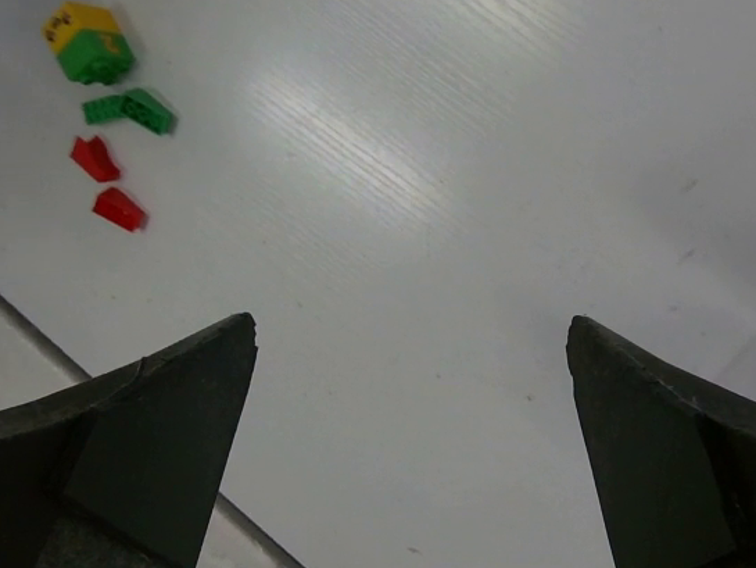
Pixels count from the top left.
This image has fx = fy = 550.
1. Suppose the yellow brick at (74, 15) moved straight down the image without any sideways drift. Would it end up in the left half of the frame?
Yes
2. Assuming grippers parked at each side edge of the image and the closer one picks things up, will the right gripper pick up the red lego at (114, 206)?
No
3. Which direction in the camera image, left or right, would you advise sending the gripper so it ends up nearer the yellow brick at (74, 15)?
Left
